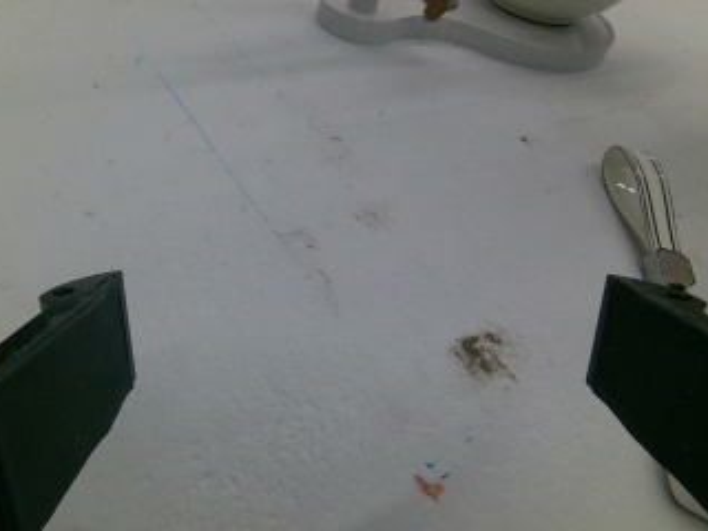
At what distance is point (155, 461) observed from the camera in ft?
0.42

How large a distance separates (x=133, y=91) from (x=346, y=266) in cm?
14.5

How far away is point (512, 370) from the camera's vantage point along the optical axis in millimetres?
180

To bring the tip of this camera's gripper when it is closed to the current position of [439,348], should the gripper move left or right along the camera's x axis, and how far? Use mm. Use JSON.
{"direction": "right", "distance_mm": 31}

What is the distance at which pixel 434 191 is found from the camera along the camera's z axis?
0.780ft

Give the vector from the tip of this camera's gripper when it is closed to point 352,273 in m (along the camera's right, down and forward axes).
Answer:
(0.000, -0.004, 0.077)

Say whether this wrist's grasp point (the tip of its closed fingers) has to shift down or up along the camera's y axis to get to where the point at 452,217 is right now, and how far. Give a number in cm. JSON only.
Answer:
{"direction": "up", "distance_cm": 3.0}

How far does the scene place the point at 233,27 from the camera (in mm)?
300

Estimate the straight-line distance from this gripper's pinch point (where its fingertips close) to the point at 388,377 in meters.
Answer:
0.06

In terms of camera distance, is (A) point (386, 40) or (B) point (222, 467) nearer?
(B) point (222, 467)

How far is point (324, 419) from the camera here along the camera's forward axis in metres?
0.15

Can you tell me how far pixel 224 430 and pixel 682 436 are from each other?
110 mm

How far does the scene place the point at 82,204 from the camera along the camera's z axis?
0.590 feet

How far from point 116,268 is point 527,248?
0.575 feet

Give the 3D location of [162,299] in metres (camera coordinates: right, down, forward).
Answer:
(-0.067, 0.012, 0.162)

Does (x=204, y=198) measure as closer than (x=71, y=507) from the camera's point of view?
No

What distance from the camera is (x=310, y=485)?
13.6 centimetres

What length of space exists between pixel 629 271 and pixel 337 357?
0.498 feet

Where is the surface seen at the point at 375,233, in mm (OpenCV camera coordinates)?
(9, -14, 209)

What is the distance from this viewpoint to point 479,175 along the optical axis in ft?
0.84

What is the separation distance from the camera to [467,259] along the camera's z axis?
0.695 feet

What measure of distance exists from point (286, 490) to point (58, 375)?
0.289 ft

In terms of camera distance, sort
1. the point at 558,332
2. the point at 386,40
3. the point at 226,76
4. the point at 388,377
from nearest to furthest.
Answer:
the point at 388,377, the point at 558,332, the point at 226,76, the point at 386,40

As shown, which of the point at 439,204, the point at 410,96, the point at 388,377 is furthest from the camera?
the point at 410,96

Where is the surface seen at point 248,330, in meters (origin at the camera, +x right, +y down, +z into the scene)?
(-0.036, 0.022, 0.163)

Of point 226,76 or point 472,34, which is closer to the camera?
point 226,76

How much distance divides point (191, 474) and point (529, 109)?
29.1 centimetres
